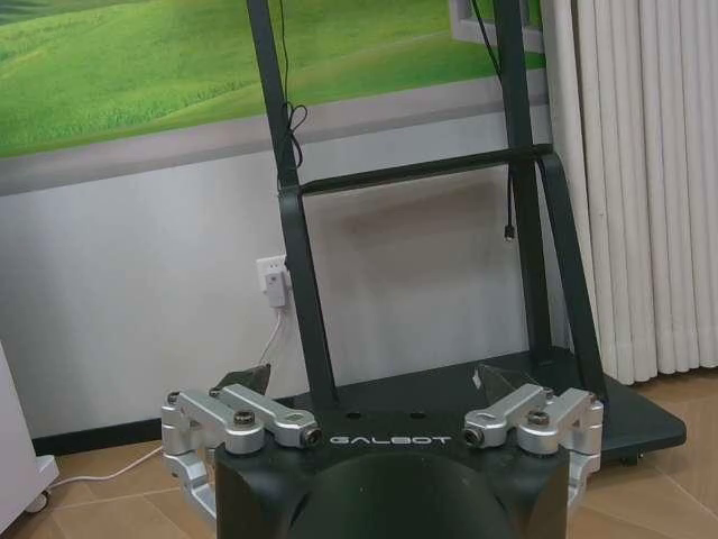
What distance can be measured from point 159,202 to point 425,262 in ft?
2.23

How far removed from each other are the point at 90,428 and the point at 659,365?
1.45 metres

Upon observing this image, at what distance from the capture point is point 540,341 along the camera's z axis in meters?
1.05

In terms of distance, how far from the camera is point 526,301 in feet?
3.44

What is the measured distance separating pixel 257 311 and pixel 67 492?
590 millimetres

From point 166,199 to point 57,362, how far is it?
1.718ft

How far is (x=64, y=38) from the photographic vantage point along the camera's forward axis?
101.0cm

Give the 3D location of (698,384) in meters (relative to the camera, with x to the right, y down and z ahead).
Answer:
(0.805, 0.262, 1.015)

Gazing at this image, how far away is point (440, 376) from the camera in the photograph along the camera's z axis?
42.58 inches

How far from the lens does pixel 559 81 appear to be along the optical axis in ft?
3.08

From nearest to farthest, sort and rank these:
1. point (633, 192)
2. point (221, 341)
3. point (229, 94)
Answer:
point (633, 192) → point (229, 94) → point (221, 341)

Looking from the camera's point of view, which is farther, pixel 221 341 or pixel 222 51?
pixel 221 341

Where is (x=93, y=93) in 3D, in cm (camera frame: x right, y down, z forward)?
(-61.5, -42.4, 103.2)

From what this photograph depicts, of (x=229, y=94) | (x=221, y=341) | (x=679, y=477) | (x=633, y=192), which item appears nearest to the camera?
(x=679, y=477)

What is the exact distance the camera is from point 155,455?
1070mm

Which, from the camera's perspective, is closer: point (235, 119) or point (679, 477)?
point (679, 477)

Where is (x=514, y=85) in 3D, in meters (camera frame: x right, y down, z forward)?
(0.348, -0.404, 0.944)

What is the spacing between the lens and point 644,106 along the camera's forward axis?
0.93 metres

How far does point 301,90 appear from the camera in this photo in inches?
41.20

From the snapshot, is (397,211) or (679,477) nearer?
(679,477)

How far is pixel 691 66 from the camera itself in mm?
916

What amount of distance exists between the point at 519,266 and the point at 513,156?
1.343 feet

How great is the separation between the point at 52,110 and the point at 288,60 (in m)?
0.57
